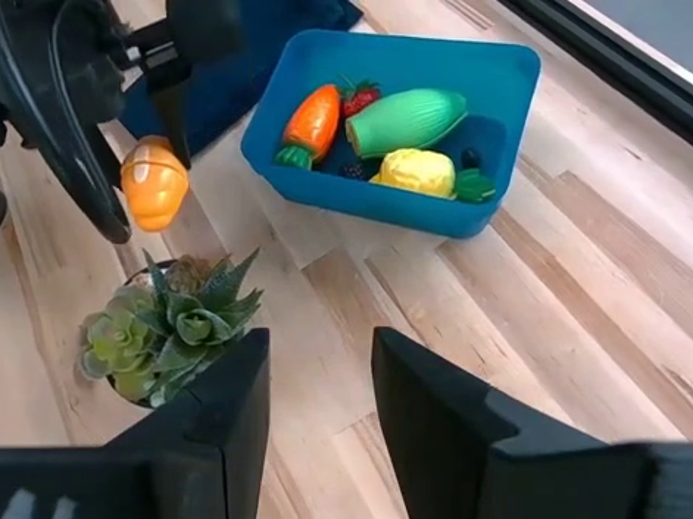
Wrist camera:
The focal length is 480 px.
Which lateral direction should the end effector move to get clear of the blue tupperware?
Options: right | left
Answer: left
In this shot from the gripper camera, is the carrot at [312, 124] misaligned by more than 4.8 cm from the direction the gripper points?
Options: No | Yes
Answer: No
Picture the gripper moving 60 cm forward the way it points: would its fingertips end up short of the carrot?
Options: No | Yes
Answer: No
